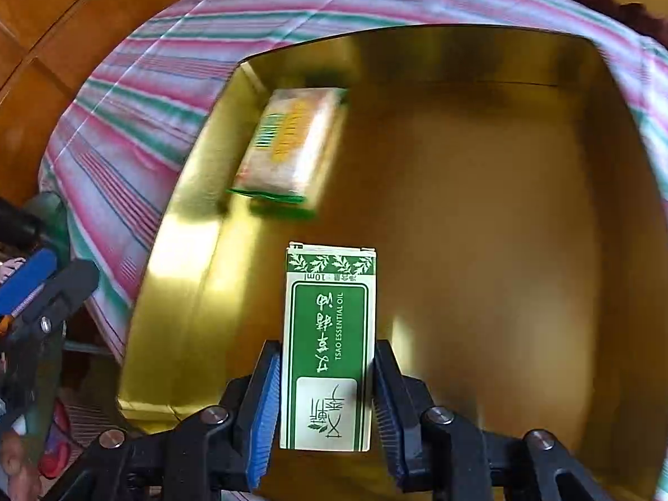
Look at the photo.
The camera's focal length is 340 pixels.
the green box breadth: 29 mm.
